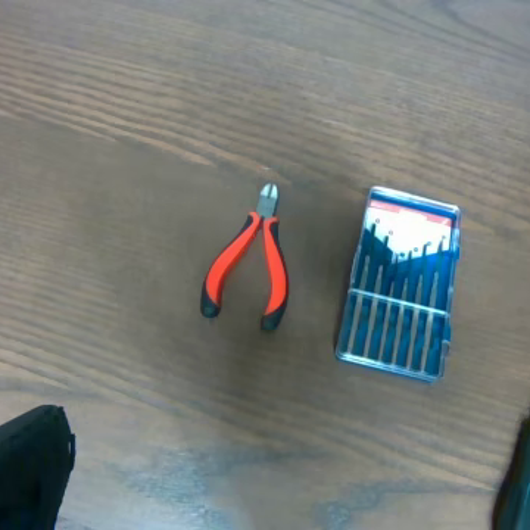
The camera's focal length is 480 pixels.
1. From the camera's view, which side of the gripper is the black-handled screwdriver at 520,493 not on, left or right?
left
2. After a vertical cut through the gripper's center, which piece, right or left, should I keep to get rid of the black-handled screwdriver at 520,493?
left
